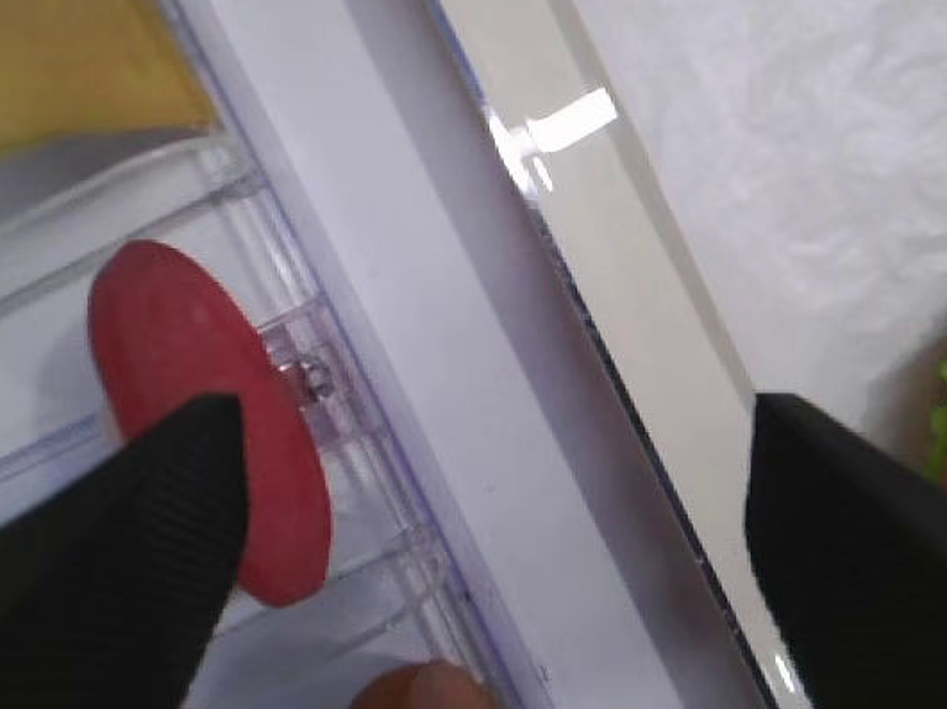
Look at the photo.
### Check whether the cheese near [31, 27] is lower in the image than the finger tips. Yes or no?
No.

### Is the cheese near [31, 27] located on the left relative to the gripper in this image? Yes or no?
Yes.

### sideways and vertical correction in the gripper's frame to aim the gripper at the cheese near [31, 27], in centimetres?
Left: 10.0cm, up: 4.6cm.

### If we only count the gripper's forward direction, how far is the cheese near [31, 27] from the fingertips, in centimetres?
About 9.3cm.

